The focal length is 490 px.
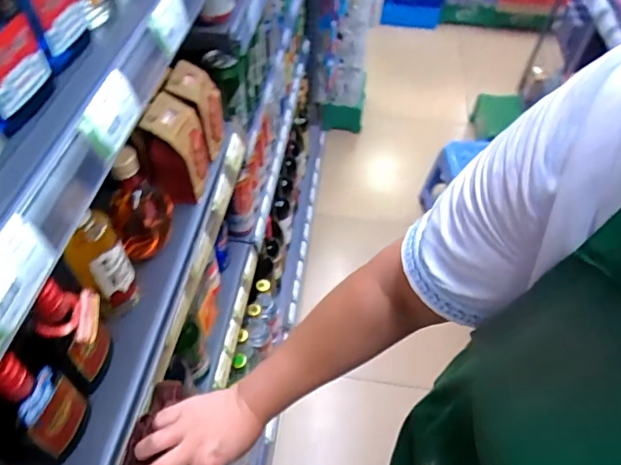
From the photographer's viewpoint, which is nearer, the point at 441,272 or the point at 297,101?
the point at 441,272

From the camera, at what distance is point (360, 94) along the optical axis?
2.288 m

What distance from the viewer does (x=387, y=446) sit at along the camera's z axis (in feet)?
3.944

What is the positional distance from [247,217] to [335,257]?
839 mm

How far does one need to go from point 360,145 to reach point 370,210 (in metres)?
0.373

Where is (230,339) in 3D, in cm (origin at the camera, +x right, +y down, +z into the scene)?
(-15.8, 20.9, 94.4)

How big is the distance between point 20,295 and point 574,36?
1.929m

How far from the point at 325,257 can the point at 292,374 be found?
1397mm

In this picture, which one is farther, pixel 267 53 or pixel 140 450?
pixel 267 53

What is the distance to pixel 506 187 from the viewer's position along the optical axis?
0.269 m

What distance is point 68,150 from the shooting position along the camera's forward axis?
32.4cm

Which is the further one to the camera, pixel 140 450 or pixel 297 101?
pixel 297 101

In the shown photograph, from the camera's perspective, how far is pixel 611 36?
4.424 feet

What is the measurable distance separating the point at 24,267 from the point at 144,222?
32.8cm

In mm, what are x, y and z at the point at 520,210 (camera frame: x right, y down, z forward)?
(110, -12, 261)

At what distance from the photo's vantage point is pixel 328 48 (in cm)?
193.7

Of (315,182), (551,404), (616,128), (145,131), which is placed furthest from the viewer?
(315,182)

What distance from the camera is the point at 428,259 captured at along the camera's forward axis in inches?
12.97

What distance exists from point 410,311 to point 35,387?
328 mm

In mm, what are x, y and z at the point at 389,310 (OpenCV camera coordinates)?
(68, 68, 427)

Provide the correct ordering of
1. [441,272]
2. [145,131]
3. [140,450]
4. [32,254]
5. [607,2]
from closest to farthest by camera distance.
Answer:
[32,254]
[441,272]
[140,450]
[145,131]
[607,2]

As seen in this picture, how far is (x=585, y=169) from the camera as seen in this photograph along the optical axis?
0.221 m

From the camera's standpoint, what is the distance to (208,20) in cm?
72.9
